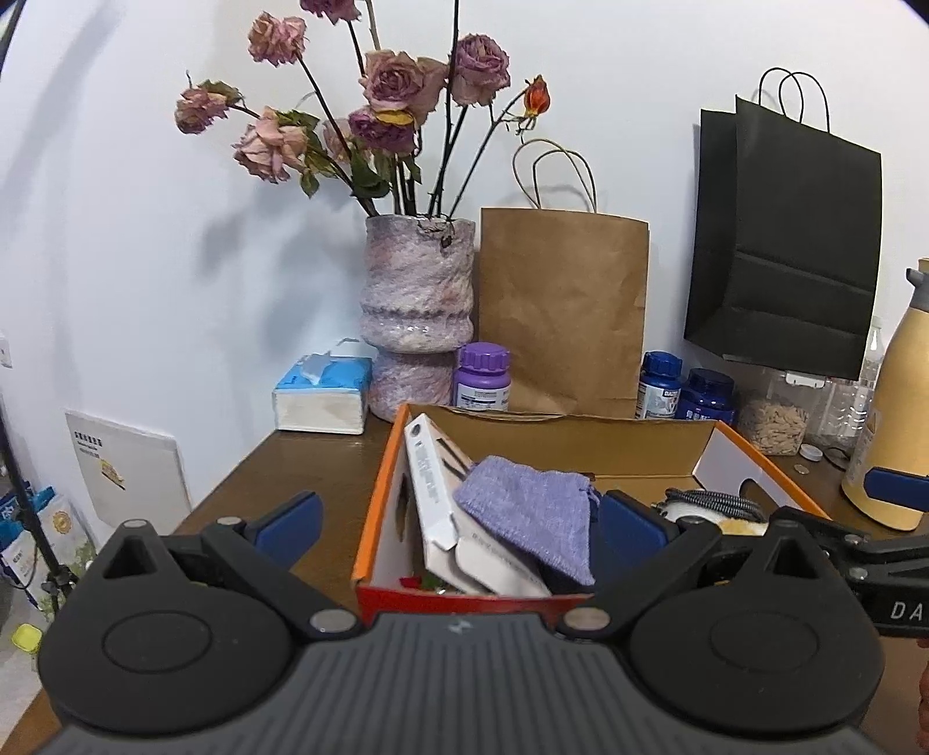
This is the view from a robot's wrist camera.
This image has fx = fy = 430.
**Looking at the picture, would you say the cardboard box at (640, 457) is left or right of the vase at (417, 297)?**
right

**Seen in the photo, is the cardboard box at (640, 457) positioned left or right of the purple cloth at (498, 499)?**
right

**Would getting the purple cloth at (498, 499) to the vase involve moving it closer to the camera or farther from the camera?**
farther

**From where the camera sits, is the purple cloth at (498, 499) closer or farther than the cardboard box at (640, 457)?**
closer

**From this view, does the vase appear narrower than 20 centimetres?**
Yep.

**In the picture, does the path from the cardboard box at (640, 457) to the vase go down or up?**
up

